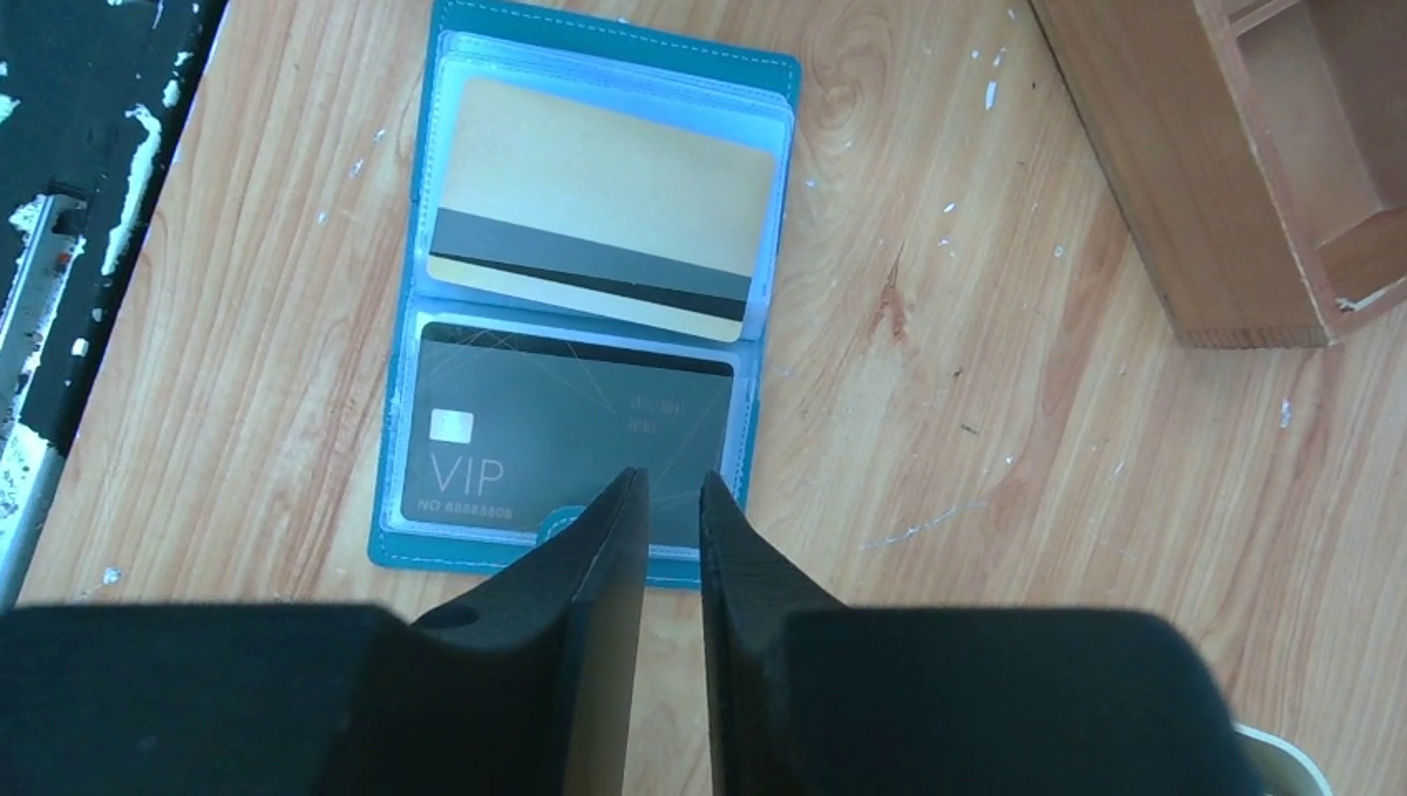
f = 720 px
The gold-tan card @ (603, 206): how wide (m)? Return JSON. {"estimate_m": 0.054}
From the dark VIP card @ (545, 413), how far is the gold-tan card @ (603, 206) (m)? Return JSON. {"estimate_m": 0.058}
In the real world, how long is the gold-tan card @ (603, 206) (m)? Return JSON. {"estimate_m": 0.085}
